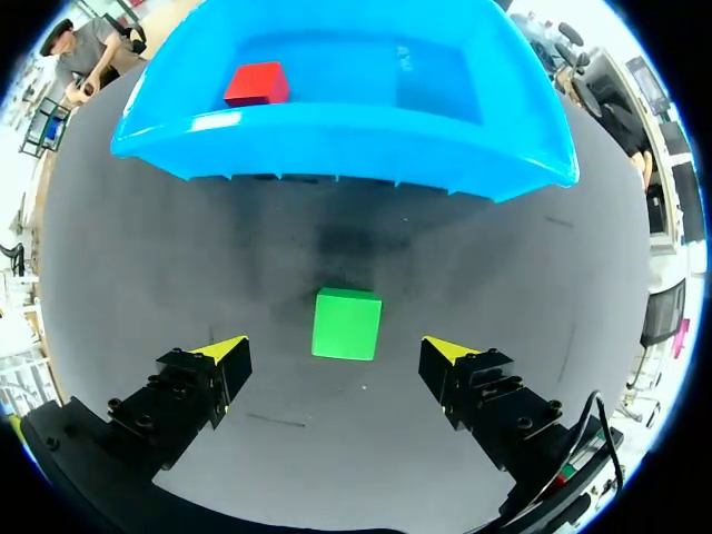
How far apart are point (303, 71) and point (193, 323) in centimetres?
19.7

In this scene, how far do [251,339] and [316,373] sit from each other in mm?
45

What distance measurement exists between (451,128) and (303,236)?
0.097 meters

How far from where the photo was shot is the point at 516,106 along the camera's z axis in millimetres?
89

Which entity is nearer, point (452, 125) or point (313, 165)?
point (452, 125)

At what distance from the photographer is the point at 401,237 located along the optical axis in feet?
0.438

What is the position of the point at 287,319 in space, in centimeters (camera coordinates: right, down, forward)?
(-3.3, 3.6, 13.4)

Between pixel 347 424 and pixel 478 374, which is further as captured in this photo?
pixel 347 424

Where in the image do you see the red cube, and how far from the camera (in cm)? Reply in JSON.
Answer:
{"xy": [258, 83], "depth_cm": 10.3}

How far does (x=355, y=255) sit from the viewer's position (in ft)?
0.439

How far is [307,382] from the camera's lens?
13.3cm

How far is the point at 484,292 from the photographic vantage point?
0.434 feet

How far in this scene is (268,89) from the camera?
103 millimetres

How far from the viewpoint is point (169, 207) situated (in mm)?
136

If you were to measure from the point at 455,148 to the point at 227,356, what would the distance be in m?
0.119

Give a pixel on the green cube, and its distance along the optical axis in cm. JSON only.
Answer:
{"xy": [345, 323], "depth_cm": 10.5}

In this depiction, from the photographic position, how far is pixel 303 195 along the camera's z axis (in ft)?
0.441

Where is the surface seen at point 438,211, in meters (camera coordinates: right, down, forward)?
(0.058, -0.029, 0.133)
